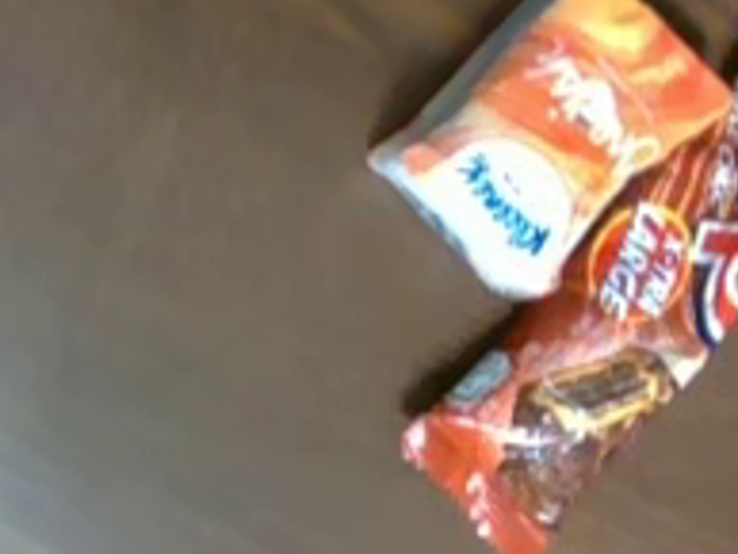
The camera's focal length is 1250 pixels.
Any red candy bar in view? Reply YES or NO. YES
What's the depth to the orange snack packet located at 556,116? Approx. 0.316 metres
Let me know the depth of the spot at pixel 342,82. Approx. 0.339 metres
